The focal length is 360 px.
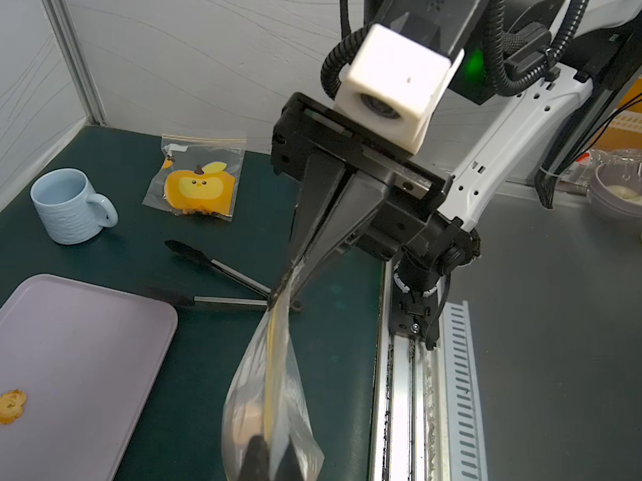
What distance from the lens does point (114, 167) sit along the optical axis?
714 mm

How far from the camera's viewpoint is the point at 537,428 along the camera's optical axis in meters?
0.495

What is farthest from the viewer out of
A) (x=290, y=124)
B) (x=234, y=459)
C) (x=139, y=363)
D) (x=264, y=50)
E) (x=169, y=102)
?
(x=169, y=102)

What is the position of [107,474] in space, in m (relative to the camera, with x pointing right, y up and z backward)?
(-0.248, -0.255, -0.379)

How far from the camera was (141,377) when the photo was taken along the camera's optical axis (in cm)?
45.3

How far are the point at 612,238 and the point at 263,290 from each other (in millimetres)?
636

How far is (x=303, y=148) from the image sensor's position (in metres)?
0.217

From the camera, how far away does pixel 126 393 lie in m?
0.437

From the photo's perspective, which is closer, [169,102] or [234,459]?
[234,459]

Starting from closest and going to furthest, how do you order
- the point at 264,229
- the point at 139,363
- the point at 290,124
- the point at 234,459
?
the point at 234,459 → the point at 290,124 → the point at 139,363 → the point at 264,229

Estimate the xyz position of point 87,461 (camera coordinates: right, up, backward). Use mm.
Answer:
(-276, -245, -382)

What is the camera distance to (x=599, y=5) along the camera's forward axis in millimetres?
370

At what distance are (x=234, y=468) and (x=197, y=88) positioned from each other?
0.809m

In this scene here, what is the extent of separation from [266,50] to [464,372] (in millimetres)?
620

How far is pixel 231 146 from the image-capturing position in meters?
0.750

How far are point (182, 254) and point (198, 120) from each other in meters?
0.379

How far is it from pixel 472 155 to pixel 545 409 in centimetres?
32.4

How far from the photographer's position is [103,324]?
0.492 meters

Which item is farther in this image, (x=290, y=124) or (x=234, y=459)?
(x=290, y=124)

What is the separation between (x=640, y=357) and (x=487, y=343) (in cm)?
21.0

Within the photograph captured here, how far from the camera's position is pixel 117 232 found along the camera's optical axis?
1.982ft

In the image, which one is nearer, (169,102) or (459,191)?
(459,191)

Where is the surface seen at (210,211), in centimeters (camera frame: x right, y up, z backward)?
(-20.6, 5.0, -63.9)
